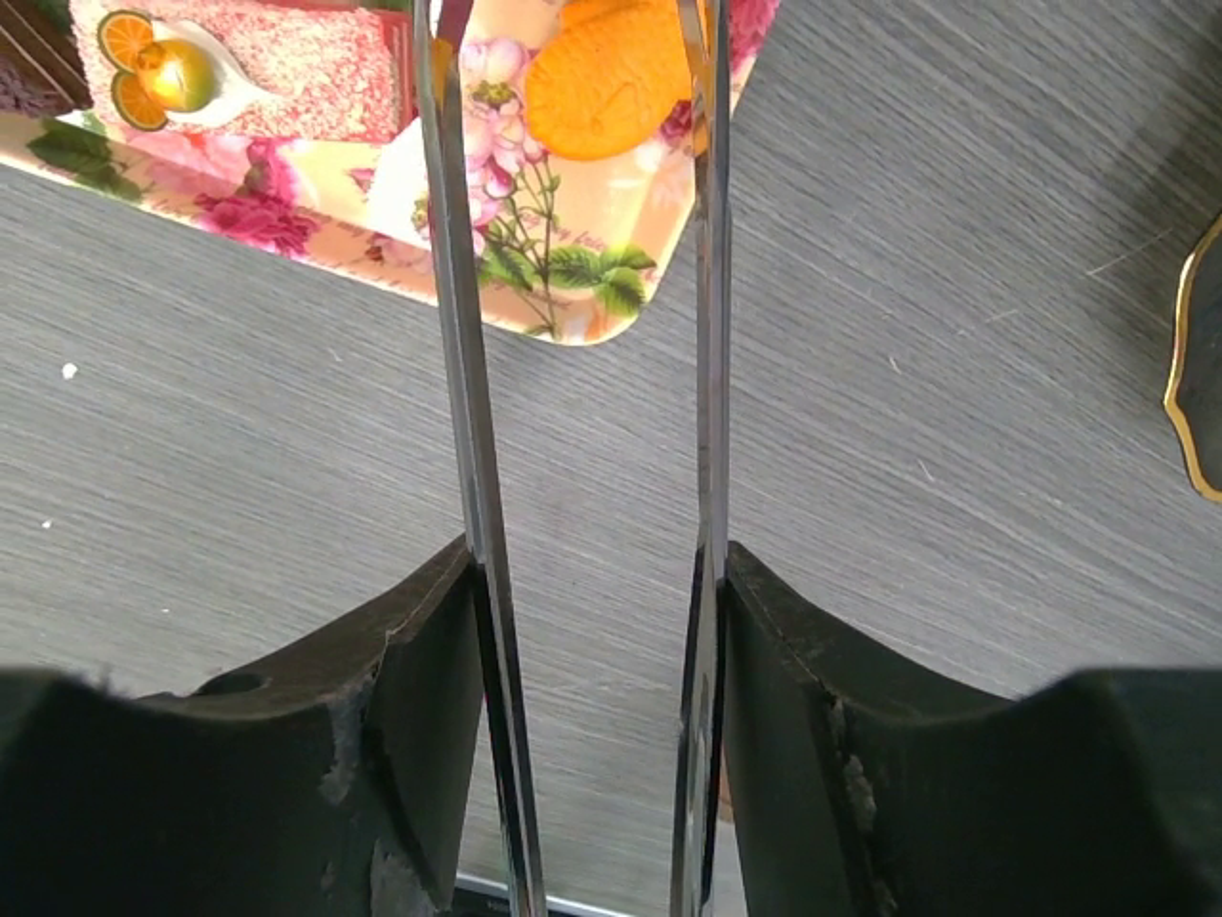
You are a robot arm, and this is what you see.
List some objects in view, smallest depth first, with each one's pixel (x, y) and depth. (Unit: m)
1. orange round object: [174, 73], 0.147 m
2. orange round object: [123, 35], 0.151 m
3. orange round object: [132, 104], 0.156 m
4. pink cake slice: [335, 73], 0.162 m
5. orange round object: [613, 71], 0.183 m
6. floral tray: [569, 253], 0.222 m
7. black plate gold rim: [1171, 404], 0.226 m

